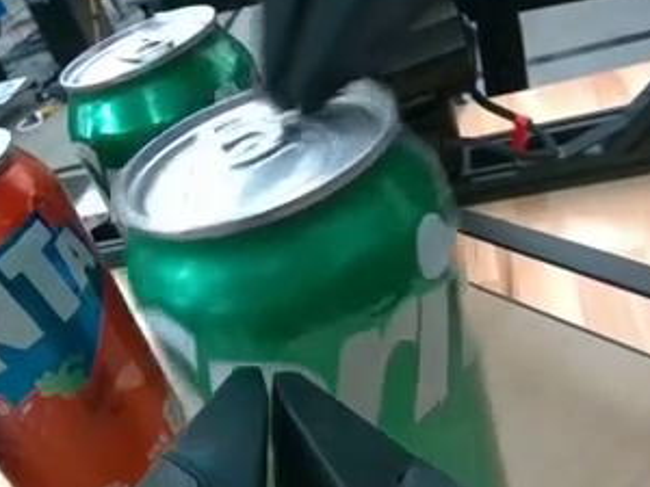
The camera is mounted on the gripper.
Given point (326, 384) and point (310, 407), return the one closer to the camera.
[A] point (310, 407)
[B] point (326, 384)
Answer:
[A] point (310, 407)
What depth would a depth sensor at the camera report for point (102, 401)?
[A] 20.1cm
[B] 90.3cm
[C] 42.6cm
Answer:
[A] 20.1cm
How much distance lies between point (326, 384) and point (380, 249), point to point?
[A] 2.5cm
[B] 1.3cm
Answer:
[A] 2.5cm
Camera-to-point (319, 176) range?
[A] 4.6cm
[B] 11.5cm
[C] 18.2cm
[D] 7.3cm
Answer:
[B] 11.5cm
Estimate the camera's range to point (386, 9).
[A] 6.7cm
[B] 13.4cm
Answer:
[B] 13.4cm
